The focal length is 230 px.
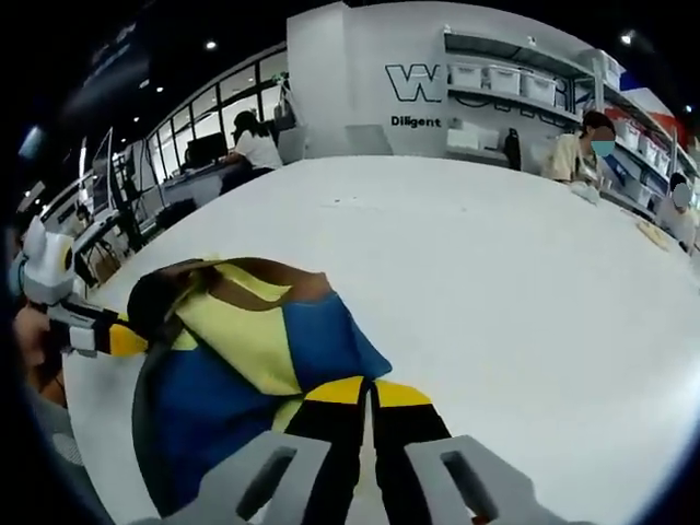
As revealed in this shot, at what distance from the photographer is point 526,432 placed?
0.298 feet

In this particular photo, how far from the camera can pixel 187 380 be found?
0.10 m

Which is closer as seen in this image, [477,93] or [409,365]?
[409,365]

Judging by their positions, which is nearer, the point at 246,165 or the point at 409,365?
the point at 409,365

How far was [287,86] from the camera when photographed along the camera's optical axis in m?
1.73

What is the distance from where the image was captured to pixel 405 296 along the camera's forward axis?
20.2 centimetres

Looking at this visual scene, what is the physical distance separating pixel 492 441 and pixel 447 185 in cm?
50.4

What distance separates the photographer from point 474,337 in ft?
0.52

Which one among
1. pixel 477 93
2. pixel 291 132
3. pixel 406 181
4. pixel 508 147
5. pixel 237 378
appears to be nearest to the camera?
pixel 237 378

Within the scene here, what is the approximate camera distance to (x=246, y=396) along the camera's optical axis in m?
0.11

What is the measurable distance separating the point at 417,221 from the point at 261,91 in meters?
3.75

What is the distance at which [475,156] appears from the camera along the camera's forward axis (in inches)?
61.62

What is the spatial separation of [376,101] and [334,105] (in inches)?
17.96

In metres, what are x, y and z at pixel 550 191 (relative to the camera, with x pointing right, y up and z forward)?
(0.571, 0.251, 0.496)

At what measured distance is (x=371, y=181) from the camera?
52.2cm

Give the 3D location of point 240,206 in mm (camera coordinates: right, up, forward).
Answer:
(-296, 165, 484)

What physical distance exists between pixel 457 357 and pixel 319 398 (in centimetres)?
10.7
